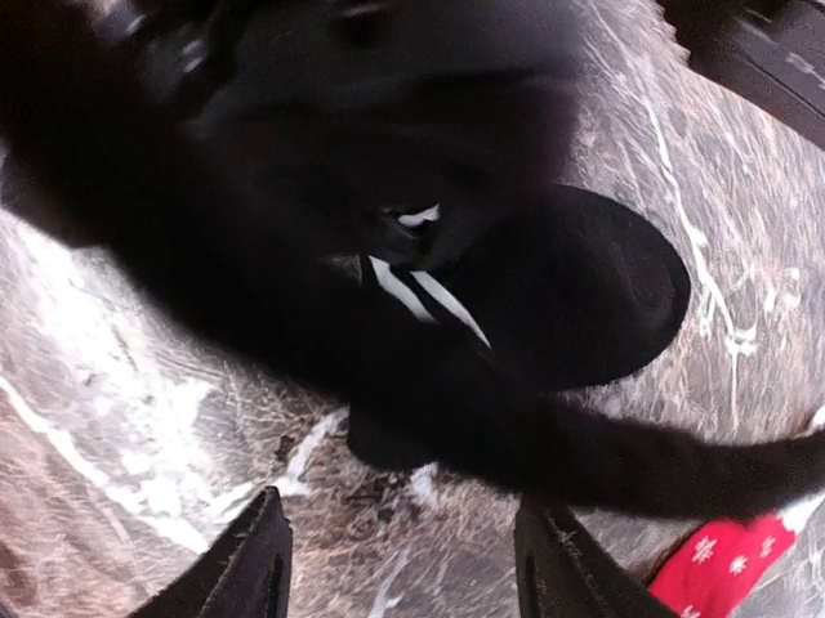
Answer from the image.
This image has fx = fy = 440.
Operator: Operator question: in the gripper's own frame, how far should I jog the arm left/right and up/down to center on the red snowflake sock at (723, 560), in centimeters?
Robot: Right: 17 cm, down: 10 cm.
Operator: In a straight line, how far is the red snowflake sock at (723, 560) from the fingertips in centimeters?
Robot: About 20 cm.
